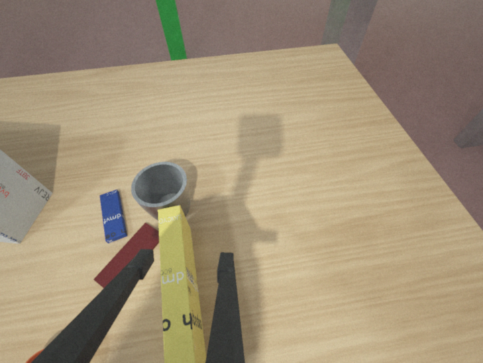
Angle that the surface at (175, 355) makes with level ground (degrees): 0
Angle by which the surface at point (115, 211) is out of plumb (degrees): 90
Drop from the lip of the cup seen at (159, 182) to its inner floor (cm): 5.6
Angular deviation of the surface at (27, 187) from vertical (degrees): 0
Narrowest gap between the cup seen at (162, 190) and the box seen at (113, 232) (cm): 3.5
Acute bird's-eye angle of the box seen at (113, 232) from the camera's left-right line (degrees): 66
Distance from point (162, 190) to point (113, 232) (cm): 7.8
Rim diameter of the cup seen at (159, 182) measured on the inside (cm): 5.6
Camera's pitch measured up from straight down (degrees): 35
